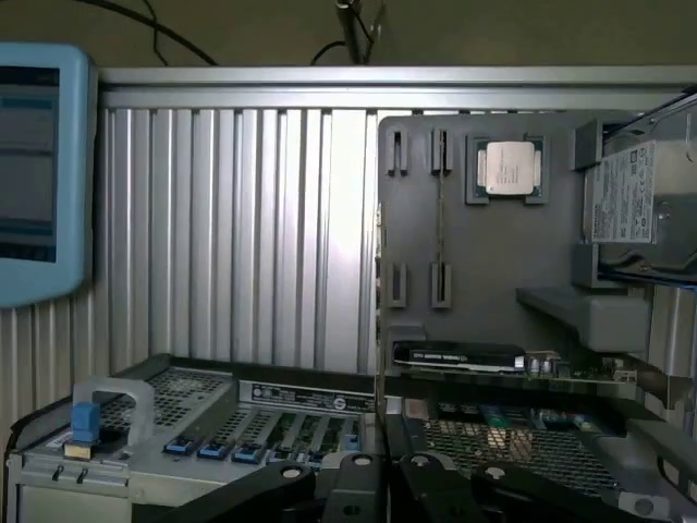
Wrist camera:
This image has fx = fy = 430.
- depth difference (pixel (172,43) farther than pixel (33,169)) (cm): 88.6
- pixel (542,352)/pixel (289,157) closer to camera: pixel (542,352)
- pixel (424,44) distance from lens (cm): 119.5
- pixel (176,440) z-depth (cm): 25.8
